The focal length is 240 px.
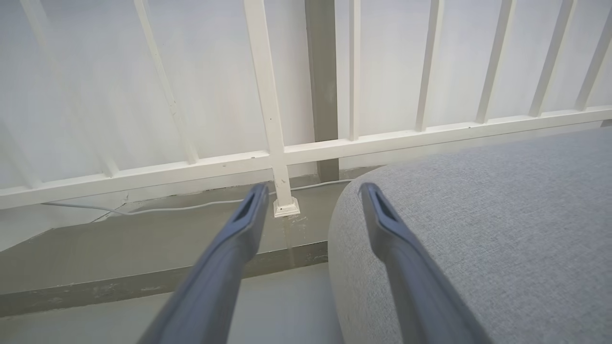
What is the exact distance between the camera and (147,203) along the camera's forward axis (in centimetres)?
79.2

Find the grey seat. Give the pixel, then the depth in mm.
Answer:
[487,229], 191 mm

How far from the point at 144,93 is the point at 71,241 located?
476 millimetres

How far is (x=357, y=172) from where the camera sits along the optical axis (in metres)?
0.84

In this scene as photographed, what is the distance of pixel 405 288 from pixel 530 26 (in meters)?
1.13

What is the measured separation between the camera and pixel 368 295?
0.716ft

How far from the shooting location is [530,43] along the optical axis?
77.3 centimetres

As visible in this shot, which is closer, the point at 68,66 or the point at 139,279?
the point at 139,279

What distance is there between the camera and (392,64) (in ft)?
2.52

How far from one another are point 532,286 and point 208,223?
2.201 ft

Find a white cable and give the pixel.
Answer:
(158, 208)

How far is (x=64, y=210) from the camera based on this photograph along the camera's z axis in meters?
0.70

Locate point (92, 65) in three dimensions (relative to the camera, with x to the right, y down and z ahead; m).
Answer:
(-0.609, -0.304, 0.640)

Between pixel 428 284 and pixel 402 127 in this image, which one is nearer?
pixel 428 284

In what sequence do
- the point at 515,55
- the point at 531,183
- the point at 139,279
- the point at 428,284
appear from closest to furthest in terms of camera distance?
the point at 428,284 → the point at 531,183 → the point at 139,279 → the point at 515,55

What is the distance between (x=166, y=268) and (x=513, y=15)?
1.00 metres

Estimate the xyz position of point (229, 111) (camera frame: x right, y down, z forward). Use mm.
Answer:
(-250, -195, 762)

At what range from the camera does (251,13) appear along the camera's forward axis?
0.45 m

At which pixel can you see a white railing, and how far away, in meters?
(272, 144), 0.570 meters

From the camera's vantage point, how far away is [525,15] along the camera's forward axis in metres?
0.72

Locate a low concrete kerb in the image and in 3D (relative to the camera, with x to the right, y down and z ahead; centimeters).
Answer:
[144, 277], at (-36.8, 24.2, 51.9)
